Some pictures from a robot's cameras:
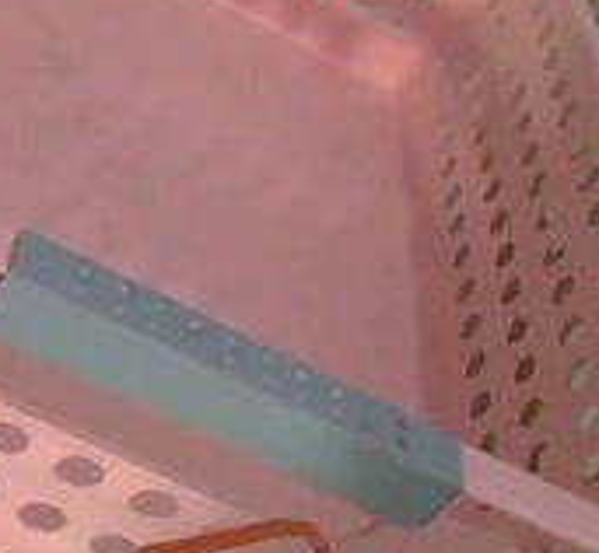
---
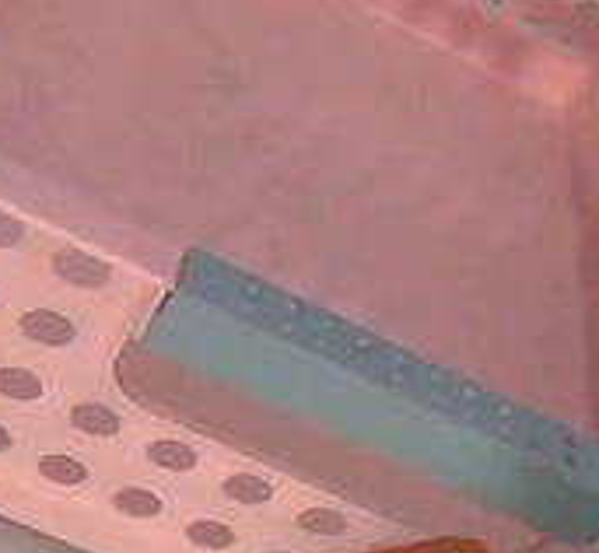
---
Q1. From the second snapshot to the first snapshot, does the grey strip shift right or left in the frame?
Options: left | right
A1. left

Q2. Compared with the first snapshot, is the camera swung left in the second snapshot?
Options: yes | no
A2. yes

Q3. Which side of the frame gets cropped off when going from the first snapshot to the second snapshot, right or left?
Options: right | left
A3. right

